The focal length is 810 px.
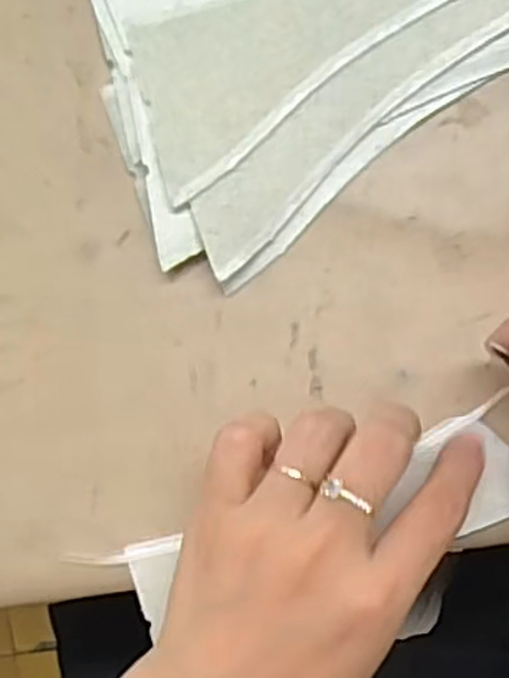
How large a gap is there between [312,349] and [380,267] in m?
0.039

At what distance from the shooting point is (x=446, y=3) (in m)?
0.293

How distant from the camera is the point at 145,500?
305 mm

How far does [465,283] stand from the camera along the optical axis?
300mm

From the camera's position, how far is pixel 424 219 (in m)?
0.300

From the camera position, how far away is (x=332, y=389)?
0.992ft

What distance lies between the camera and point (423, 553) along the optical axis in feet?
0.787

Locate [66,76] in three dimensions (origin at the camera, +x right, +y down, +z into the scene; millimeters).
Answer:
(-67, -93, 319)

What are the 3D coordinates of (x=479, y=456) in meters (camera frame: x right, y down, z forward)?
(0.079, 0.041, 0.278)

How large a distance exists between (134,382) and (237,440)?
0.068 metres

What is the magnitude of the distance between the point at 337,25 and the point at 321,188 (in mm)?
54

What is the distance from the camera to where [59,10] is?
0.319 m

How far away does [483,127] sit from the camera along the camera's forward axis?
29.7 centimetres

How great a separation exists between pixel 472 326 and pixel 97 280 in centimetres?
13.9

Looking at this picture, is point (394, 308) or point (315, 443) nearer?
point (315, 443)

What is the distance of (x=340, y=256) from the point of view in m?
0.305

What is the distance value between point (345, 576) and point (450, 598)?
32.1cm

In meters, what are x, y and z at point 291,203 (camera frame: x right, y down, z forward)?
(0.014, -0.048, 0.302)

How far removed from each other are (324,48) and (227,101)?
0.126ft

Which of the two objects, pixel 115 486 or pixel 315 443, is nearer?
pixel 315 443

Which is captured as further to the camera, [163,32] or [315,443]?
[163,32]
